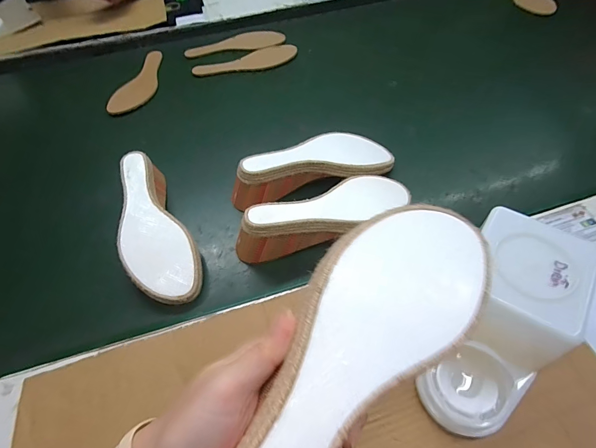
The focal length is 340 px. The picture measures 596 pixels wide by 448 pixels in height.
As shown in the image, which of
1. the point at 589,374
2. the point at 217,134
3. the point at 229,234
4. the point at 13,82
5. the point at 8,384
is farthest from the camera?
the point at 13,82

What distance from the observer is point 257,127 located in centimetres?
65.7

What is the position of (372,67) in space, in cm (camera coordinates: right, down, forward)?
(15.9, -33.4, 73.1)

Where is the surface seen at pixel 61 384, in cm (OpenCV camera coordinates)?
(-24.9, 16.9, 36.1)

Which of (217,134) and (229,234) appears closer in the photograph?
(229,234)

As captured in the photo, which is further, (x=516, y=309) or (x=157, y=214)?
(x=157, y=214)

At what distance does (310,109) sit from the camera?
0.675 meters

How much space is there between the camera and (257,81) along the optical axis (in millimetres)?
730

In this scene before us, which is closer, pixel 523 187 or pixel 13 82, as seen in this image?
pixel 523 187

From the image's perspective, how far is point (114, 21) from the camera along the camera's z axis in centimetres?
90.2

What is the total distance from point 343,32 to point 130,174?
62.4 centimetres

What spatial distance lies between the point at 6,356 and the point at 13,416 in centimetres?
11.2

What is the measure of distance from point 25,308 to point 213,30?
73.5 centimetres

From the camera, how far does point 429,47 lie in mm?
791

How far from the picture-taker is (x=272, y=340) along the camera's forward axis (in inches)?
7.50

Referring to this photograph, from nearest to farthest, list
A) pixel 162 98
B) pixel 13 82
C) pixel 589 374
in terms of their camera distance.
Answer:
pixel 589 374, pixel 162 98, pixel 13 82

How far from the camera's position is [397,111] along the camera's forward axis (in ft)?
2.142

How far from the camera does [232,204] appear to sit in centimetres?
53.6

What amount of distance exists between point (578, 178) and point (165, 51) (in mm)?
864

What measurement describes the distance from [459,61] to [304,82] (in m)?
0.353

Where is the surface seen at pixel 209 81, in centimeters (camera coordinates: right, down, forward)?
(-19.2, -30.9, 74.4)

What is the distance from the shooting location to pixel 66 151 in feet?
2.081

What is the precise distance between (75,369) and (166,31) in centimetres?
82.4
